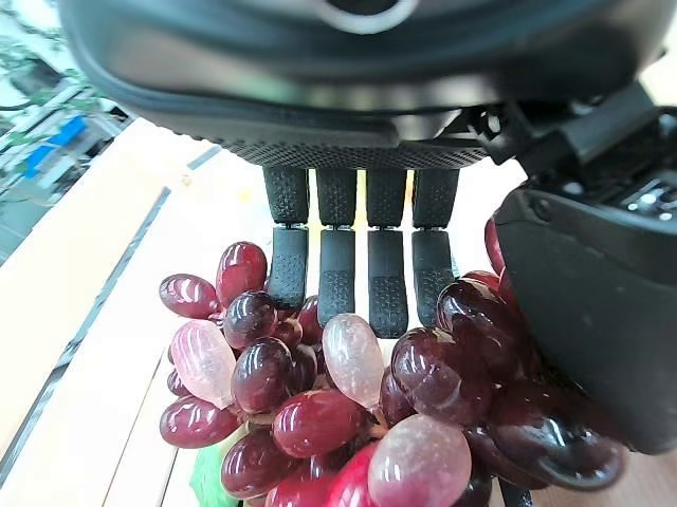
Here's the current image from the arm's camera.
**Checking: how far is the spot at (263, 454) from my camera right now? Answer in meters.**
Estimated at 0.09m.

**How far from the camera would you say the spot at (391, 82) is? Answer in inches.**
I'd estimate 2in.

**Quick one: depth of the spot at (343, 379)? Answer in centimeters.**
Around 9cm.

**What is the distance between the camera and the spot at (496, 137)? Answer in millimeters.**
About 60mm from the camera.

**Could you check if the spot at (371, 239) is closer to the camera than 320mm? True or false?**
true

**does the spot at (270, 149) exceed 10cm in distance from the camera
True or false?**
false

